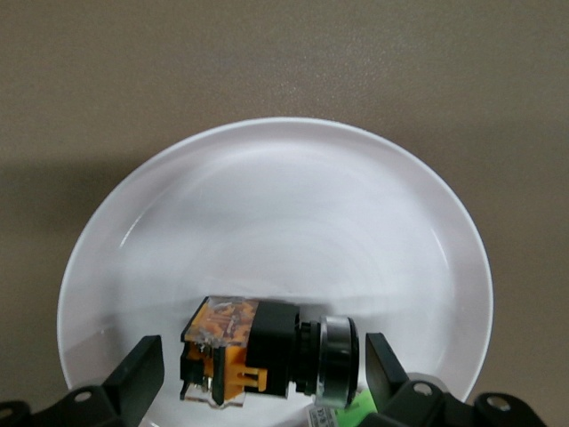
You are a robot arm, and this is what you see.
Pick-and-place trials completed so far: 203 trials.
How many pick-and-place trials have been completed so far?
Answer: A total of 203 trials have been completed so far.
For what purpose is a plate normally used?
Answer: A plate is normally used for serving or holding food.
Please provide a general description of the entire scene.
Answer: The photograph shows a round white plate against a plain brownish surface. An orange and black component with a clear cover is visible, along with part of a bright green item. Two black gripper fingers extend into the view from the lower corners.
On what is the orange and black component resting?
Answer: On the white plate.
In this picture, how far from the camera is the spot at (531, 187)? Tell me briefly.
Answer: The spot at (531, 187) sits about 162 mm away.
Checking: how far is the spot at (484, 181) from my camera right now? Tell me briefly.
Answer: I'd estimate 159 mm.
How far from the spot at (324, 384) is the single orange switch at (266, 352)? Tell me briefly.
Answer: Approximately 25 mm.
